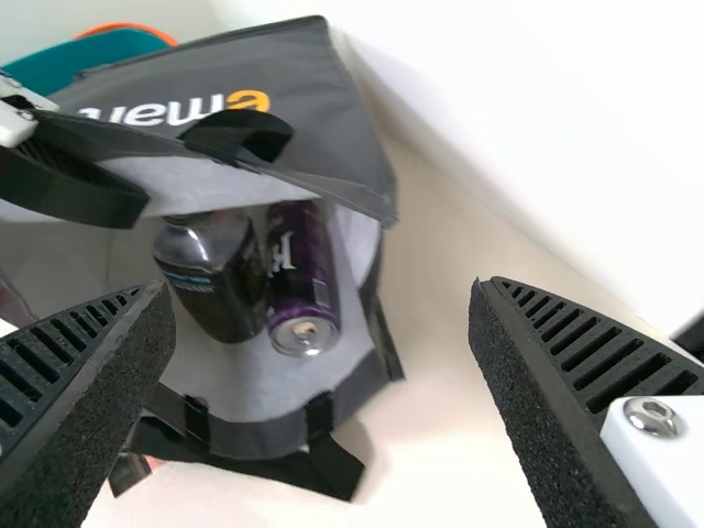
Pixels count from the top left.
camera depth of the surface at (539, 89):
33.8 cm
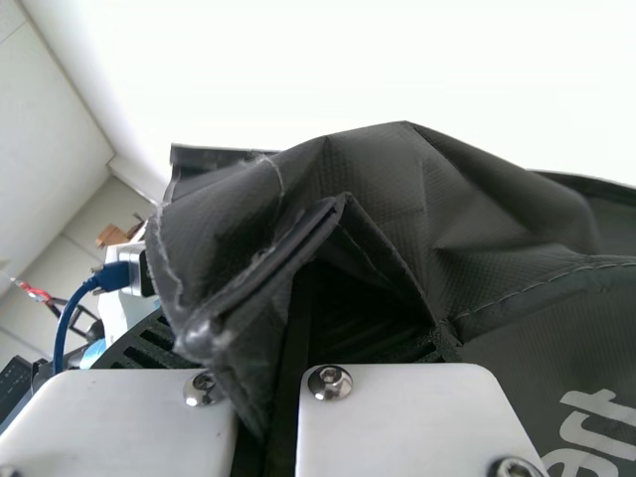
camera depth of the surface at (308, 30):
63.2 cm
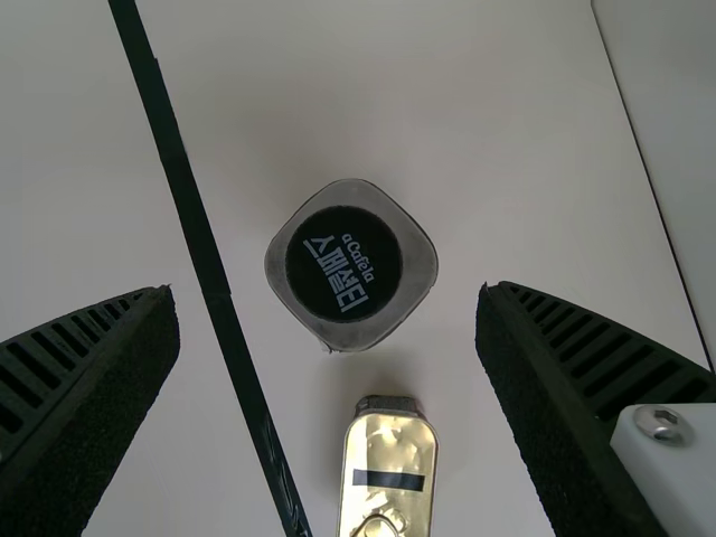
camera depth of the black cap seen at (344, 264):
14.4 cm
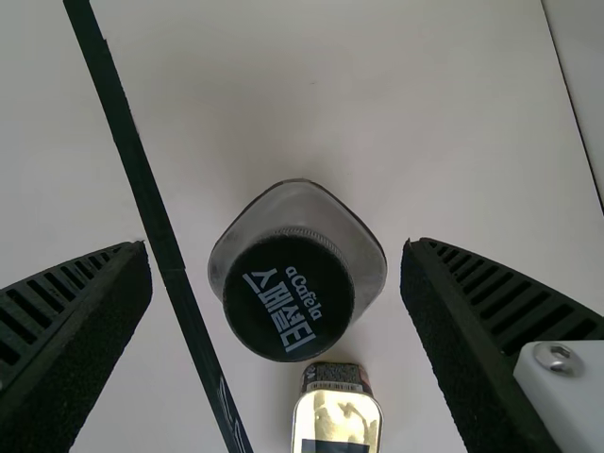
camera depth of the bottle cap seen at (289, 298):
10.8 cm
